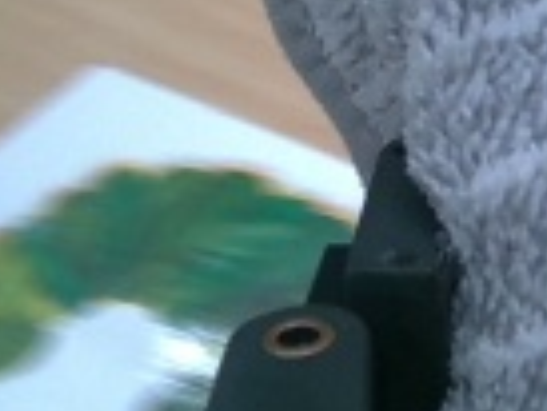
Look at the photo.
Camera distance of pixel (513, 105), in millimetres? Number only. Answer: 73
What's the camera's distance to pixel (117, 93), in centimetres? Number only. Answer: 26.6
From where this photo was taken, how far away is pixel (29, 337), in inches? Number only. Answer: 8.4
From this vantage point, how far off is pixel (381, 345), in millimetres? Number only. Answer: 74
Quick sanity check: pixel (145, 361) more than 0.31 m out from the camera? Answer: no
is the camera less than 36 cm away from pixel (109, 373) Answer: yes
